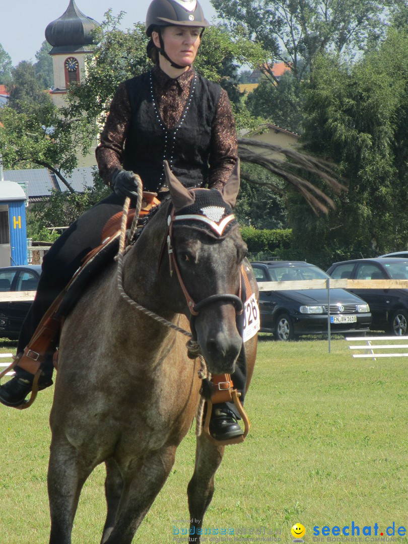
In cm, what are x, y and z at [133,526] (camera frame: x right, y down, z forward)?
(-36, 131, 369)

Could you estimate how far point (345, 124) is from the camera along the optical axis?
28719 mm

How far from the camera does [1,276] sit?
1664 centimetres

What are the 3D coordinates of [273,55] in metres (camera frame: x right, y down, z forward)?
(5.45, -16.95, 56.25)

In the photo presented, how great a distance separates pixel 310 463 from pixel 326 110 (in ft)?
76.9

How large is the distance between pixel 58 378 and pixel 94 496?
2594 millimetres

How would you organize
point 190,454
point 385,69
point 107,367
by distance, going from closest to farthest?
point 107,367, point 190,454, point 385,69

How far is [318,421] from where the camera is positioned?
8.80m

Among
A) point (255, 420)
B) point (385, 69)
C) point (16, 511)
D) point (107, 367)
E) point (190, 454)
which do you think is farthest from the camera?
point (385, 69)

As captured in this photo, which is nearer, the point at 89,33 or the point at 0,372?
the point at 0,372

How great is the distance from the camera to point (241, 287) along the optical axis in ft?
10.7

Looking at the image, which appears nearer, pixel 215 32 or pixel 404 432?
pixel 404 432

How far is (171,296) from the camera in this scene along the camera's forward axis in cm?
317

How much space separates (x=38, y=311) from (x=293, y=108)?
55.8 metres

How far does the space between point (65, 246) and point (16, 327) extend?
1191 centimetres

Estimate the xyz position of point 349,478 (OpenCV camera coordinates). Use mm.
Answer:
(1290, 1829, 6367)

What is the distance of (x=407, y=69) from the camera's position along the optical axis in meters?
31.9

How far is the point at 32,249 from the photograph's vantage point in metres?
29.0

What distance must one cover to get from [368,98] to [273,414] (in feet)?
74.3

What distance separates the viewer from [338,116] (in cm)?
2839

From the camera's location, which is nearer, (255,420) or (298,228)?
(255,420)

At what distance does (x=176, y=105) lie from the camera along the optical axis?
410 cm

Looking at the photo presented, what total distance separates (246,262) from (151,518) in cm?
209
